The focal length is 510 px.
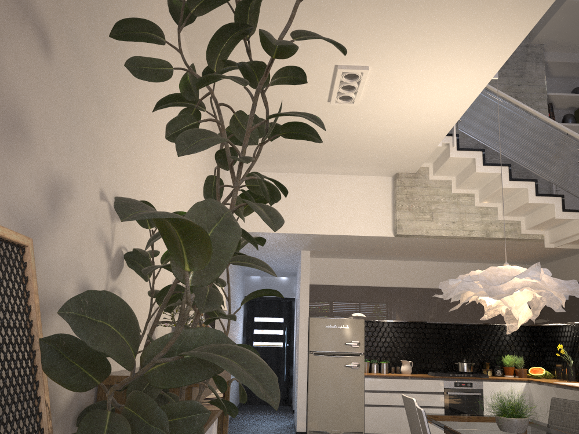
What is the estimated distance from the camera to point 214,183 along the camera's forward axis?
6.56 ft

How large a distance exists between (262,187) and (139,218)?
892 mm

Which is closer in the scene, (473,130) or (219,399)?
(219,399)

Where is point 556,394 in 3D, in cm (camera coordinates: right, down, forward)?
(358, 237, 673)

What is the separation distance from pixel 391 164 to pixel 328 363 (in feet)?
9.97

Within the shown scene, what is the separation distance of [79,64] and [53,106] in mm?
296

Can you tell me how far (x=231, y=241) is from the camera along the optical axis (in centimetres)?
107

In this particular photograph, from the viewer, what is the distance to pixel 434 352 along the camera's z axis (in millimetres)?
8181

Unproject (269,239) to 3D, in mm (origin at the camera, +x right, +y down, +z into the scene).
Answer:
(-282, 316, 7135)

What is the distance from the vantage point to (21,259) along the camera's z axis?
1399mm

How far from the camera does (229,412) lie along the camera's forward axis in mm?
2025

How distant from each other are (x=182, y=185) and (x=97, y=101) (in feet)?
6.09

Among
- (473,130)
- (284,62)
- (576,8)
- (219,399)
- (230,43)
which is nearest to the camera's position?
(219,399)

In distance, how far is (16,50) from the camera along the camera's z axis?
151cm

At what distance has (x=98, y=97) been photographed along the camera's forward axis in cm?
217

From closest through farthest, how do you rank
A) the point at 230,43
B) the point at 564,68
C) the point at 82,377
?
the point at 82,377, the point at 230,43, the point at 564,68

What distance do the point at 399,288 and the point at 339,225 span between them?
6.58ft

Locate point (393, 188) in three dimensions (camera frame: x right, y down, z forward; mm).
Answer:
(1383, -376, 6864)

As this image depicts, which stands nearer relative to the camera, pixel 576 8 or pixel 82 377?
pixel 82 377

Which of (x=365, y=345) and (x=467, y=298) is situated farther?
(x=365, y=345)

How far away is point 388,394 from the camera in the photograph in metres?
7.44

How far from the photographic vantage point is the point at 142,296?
9.54 ft

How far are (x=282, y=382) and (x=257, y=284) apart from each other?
2.15 m
